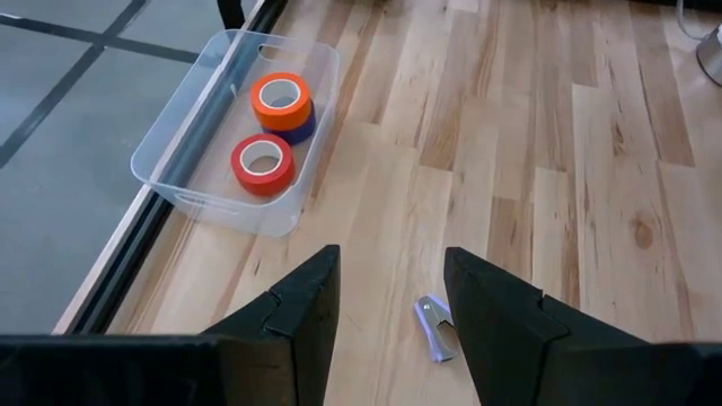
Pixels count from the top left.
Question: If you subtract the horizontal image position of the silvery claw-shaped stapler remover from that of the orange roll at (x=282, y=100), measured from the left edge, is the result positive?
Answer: No.

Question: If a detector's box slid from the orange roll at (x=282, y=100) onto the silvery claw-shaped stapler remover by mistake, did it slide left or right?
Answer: Right.

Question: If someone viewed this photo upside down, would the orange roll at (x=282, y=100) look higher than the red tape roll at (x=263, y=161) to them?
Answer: No.

